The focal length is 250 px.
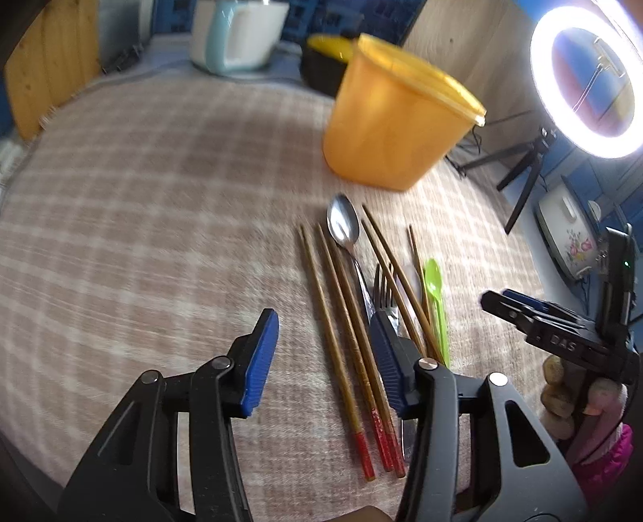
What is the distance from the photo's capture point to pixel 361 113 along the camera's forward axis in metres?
0.190

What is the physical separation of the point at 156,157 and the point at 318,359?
24.4 centimetres

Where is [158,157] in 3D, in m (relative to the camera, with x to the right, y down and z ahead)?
(-0.167, -0.099, 0.199)

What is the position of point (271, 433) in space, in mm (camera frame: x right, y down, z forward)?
(-34, 119, 130)

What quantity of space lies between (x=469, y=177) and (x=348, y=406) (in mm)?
442

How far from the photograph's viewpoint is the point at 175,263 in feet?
0.533

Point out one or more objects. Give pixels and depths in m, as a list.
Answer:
- red-tipped chopsticks (351,330): 0.180 m
- checked cloth (140,224): 0.164 m

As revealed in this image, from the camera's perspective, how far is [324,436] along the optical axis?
0.457ft

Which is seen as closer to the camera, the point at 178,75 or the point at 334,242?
the point at 334,242

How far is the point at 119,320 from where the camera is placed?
0.127m

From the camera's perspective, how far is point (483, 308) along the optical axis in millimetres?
181

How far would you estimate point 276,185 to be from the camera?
0.228 meters

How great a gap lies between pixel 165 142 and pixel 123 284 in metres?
0.163

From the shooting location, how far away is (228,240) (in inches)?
7.34

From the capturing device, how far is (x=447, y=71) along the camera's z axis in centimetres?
37.9

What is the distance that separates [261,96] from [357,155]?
194 mm

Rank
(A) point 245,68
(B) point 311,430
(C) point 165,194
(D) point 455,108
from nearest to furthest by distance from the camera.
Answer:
1. (B) point 311,430
2. (D) point 455,108
3. (C) point 165,194
4. (A) point 245,68

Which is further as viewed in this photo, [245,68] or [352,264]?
[245,68]
